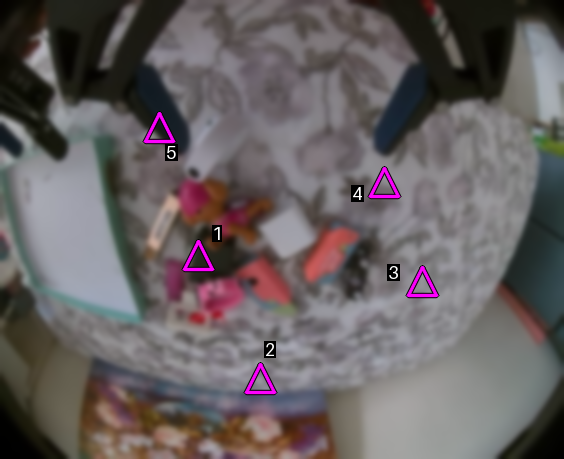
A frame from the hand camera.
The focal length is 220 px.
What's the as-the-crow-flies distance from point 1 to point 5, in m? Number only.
0.139
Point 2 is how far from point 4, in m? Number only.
0.408
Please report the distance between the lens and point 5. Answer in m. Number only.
0.077
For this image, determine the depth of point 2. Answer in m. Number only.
0.339
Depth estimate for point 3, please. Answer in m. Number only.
0.281
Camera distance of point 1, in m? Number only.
0.191
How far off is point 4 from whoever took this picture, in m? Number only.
0.211
